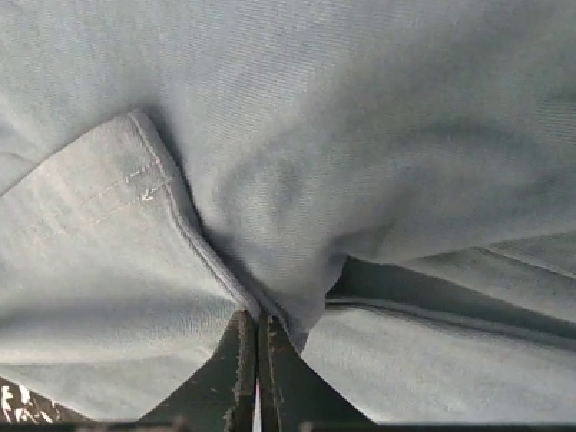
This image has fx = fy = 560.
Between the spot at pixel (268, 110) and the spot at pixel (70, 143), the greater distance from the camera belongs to the spot at pixel (70, 143).
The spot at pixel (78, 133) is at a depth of 18.6 cm.
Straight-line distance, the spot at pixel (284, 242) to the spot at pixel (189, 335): 6.1 cm.
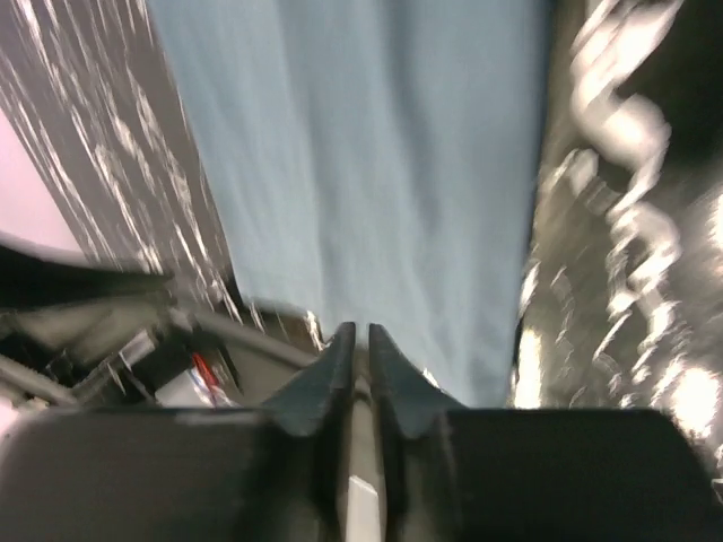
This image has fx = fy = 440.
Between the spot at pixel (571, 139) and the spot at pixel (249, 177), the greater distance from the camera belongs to the spot at pixel (249, 177).
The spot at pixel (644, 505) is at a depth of 3.0 cm.
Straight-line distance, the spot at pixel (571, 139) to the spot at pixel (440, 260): 9.0 cm.
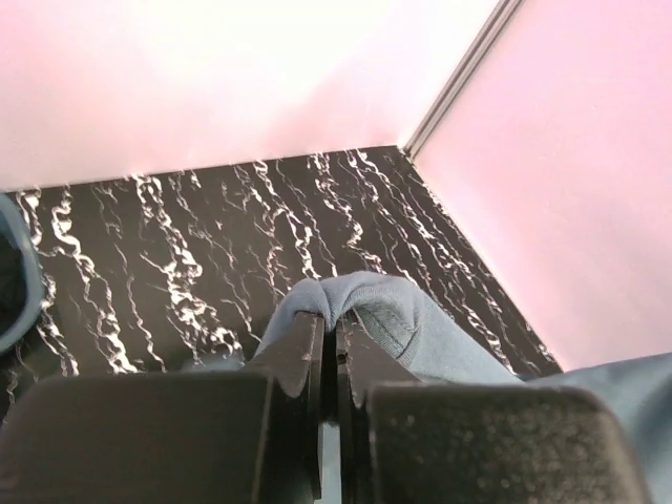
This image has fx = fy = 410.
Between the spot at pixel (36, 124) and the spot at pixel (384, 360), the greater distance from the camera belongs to the spot at pixel (36, 124).
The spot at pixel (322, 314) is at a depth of 12.2 cm.
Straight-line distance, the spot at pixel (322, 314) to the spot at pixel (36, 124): 59.4 cm.
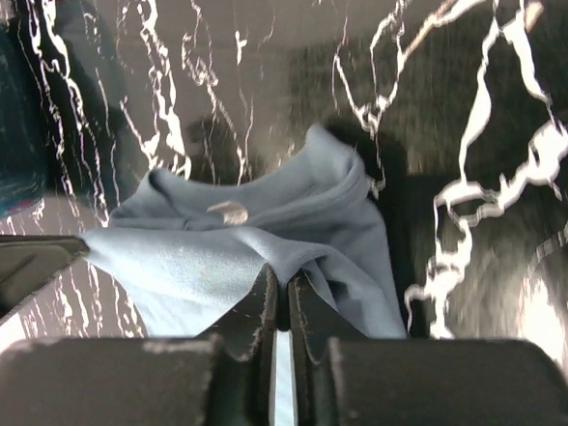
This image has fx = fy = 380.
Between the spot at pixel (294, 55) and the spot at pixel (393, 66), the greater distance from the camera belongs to the spot at pixel (294, 55).
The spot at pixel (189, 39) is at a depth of 23.6 cm.
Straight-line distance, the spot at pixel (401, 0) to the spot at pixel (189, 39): 13.4 cm.
